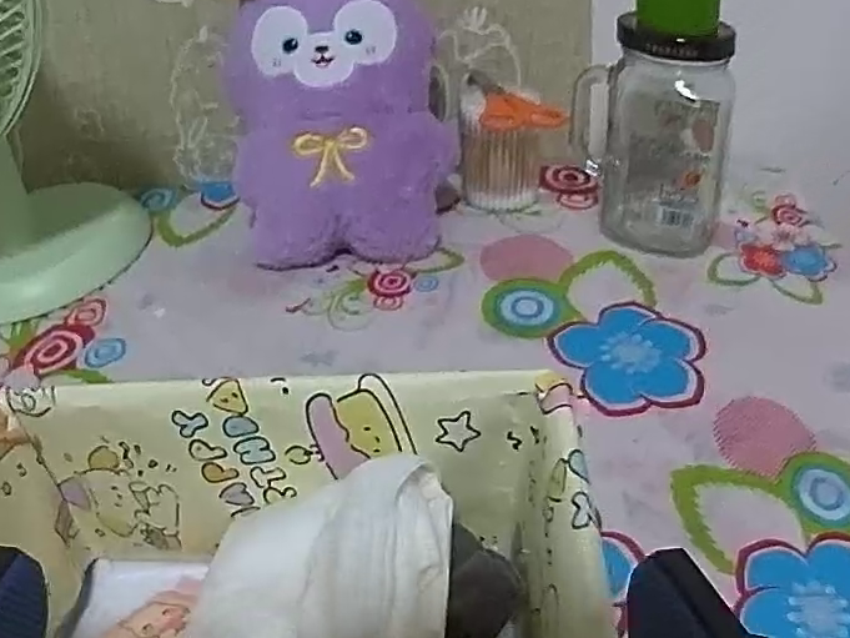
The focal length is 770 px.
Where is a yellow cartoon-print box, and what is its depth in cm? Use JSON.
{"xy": [579, 614], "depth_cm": 16.8}
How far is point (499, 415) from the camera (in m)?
0.24
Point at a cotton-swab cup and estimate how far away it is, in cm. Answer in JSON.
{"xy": [504, 152], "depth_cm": 48.5}
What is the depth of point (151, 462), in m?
0.26
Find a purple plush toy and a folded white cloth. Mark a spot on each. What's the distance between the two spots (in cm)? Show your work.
Purple plush toy: at (342, 103), depth: about 44.0 cm
Folded white cloth: at (330, 589), depth: about 20.5 cm
Offset across the image: about 21.0 cm
Depth offset = 44.0 - 20.5 = 23.5 cm
Distance = sqrt(offset across the image^2 + depth offset^2) = sqrt(21.0^2 + 23.5^2) = 31.5 cm
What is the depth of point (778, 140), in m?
0.53
